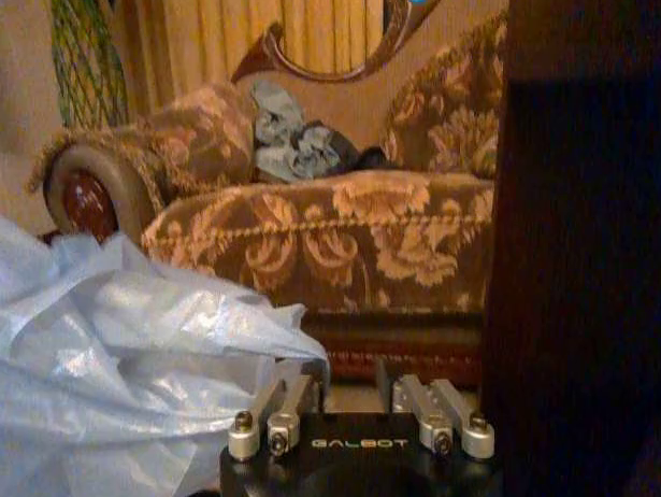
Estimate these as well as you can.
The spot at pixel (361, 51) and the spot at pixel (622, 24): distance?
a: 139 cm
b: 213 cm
b: 213 cm
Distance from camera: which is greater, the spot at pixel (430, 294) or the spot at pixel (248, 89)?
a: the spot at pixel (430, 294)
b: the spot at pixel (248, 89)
b: the spot at pixel (248, 89)
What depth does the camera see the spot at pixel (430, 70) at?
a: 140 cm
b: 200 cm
a: 140 cm
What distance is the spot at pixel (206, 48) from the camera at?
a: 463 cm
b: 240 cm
b: 240 cm
